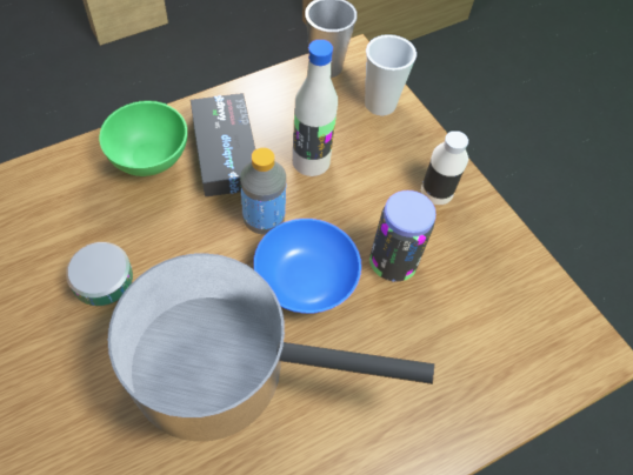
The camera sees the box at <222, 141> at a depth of 38 inches.
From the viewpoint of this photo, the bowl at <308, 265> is 35 inches away.
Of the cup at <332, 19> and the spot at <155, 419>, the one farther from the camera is the cup at <332, 19>.
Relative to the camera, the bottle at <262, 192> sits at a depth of 33 inches.
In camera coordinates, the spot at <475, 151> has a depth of 80 inches.
